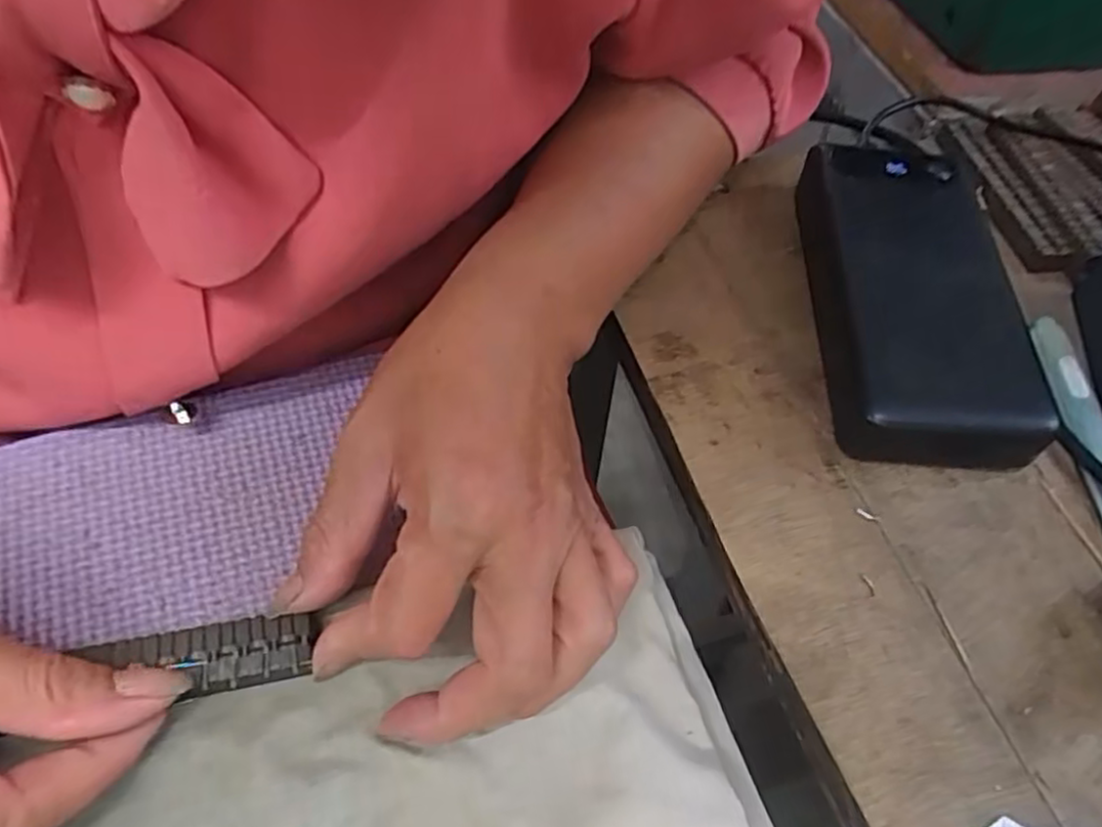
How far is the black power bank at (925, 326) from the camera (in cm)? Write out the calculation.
Edges: (896, 152), (952, 468)
Physical size ~ 12.9 cm
Size in the image = sqrt((952 - 896)**2 + (468 - 152)**2) = 321 px
Focal length ~ 700 px
Distance = focal length * physical size / size in the image = 700 * 12.9 / 321 = 28.1 cm
